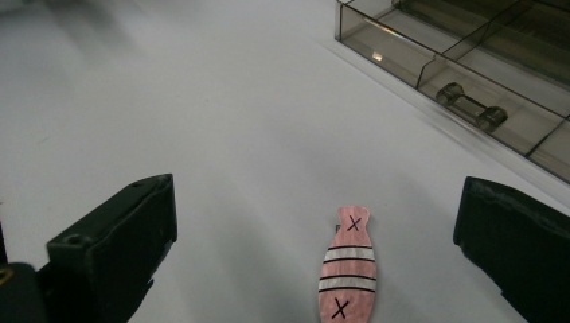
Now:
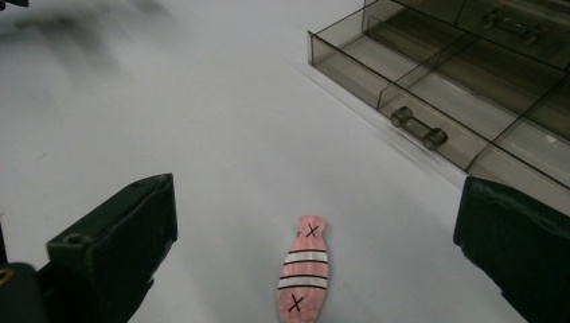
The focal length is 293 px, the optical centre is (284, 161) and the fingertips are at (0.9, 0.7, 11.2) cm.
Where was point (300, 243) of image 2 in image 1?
[340, 238]
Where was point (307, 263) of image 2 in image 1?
[350, 261]
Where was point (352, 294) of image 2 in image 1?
[405, 297]
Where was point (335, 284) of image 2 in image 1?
[383, 286]
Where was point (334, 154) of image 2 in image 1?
[371, 137]
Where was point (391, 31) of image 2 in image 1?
[426, 4]
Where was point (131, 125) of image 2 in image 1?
[143, 106]
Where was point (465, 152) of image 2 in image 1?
[525, 136]
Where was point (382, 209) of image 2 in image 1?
[432, 199]
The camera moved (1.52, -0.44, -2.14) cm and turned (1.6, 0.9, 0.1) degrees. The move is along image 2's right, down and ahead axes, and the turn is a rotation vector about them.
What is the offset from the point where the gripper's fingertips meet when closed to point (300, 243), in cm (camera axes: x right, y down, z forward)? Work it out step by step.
Same point in image 1: (340, 238)
Lens distortion: small
Without the rotation = (340, 238) rotated by (-1.6, -0.9, -0.1) degrees = (336, 246)
Shift in x = 336 - 300 = 36 px
Pixels from centre = 336 - 284 = 52 px
Depth = (focal length * move right - pixels from centre * move ahead) / shift = (293 * 1.52 - 52 * (-2.14)) / 36 = (445.36 - (-111.28)) / 36 = 556.64 / 36 = 15.5 cm
Right of the camera = (x - centre x) * depth / focal length = (300 - 284) * 15.5 / 293 = 0.8 cm
Down from the camera = (y - centre y) * depth / focal length = (243 - 161) * 15.5 / 293 = 4.3 cm
Offset = (right, down, depth) - fingertips = (0.8, 4.3, 15.5) - (0.9, 0.7, 11.2) = (-0.1, 3.6, 4.3) cm
Between the fingers? no
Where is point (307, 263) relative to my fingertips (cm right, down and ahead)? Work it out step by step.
Same point in image 1: (350, 261)
Lens distortion: small
Without the rotation = (350, 261) rotated by (-1.6, -0.9, -0.1) degrees = (346, 270)
Shift in x = 346 - 307 = 39 px
Pixels from centre = 346 - 284 = 62 px
Depth = (focal length * move right - pixels from centre * move ahead) / shift = (293 * 1.52 - 62 * (-2.14)) / 39 = (445.36 - (-132.68)) / 39 = 578.04 / 39 = 14.8 cm
Right of the camera = (x - centre x) * depth / focal length = (307 - 284) * 14.8 / 293 = 1.2 cm
Down from the camera = (y - centre y) * depth / focal length = (263 - 161) * 14.8 / 293 = 5.2 cm
Offset = (right, down, depth) - fingertips = (1.2, 5.2, 14.8) - (0.9, 0.7, 11.2) = (0.3, 4.5, 3.6) cm
Between the fingers? no
